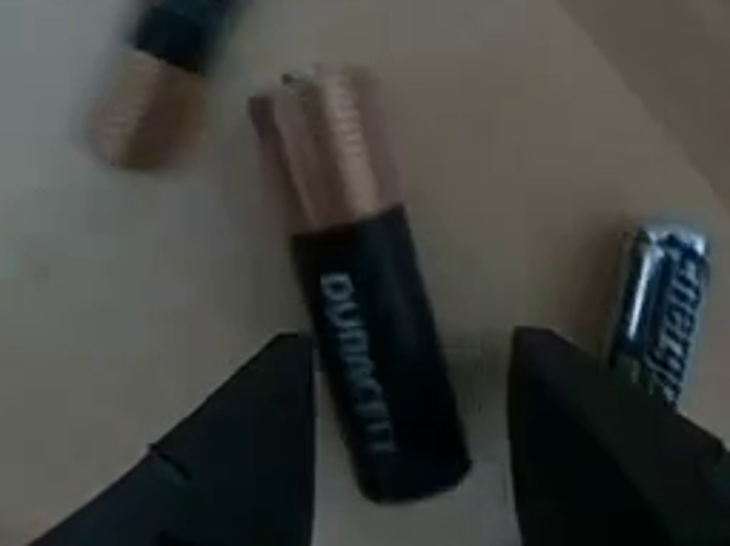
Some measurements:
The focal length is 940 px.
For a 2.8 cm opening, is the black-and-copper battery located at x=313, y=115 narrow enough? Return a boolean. True
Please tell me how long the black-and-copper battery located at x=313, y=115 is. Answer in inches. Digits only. 2.0
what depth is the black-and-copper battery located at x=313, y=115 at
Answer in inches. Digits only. 4.2
